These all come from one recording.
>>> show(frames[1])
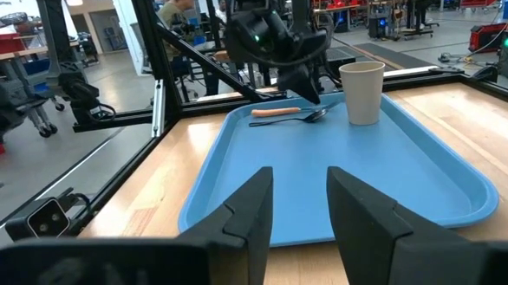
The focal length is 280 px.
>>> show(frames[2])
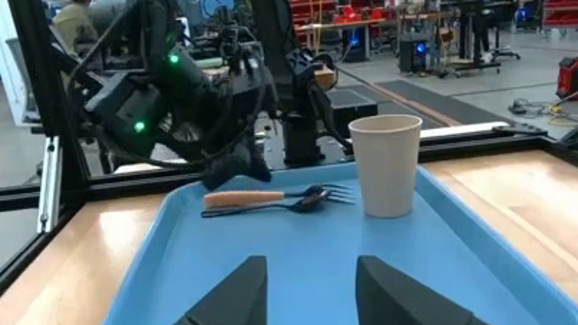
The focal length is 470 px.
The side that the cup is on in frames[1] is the right.
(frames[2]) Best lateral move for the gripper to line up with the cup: right.
